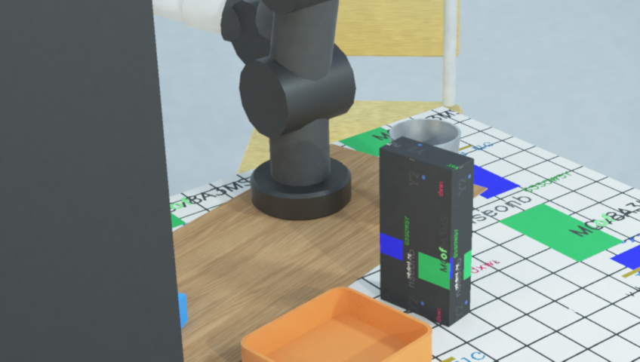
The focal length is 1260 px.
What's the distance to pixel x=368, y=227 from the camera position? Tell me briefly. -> Close to 1.47 m.
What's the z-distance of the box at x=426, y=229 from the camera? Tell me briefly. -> Depth: 1.24 m.
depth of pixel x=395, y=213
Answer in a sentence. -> Its depth is about 1.26 m.
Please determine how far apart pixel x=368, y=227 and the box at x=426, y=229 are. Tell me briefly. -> Somewhere around 0.23 m.
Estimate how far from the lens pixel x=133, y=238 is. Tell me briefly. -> Approximately 0.97 m.
